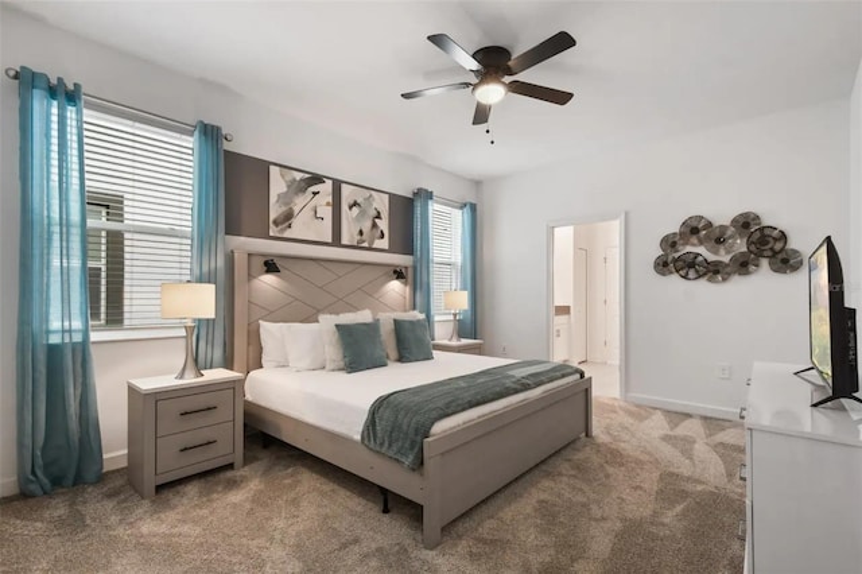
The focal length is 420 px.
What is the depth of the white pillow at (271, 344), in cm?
334.6
